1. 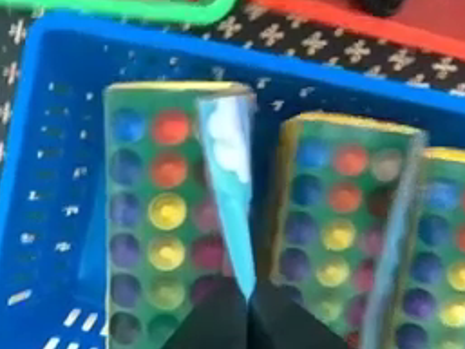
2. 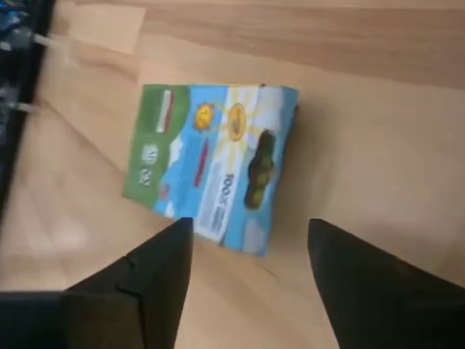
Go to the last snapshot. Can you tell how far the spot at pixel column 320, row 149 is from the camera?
I'd estimate 0.141 metres.

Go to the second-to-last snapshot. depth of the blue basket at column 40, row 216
I'd say 0.188 metres.

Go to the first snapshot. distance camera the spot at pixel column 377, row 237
Looks like 0.126 metres.

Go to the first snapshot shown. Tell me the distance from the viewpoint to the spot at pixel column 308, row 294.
Approximately 0.127 metres.

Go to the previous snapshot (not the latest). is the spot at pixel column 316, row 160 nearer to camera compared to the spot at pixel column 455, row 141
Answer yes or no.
Yes.

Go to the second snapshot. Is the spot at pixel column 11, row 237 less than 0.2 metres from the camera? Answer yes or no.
No.

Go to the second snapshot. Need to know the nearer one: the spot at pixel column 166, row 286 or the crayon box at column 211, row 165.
The spot at pixel column 166, row 286 is closer to the camera.

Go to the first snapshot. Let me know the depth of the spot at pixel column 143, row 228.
Somewhere near 0.118 metres.

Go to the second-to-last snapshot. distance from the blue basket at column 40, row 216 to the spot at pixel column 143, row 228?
0.083 metres or so.

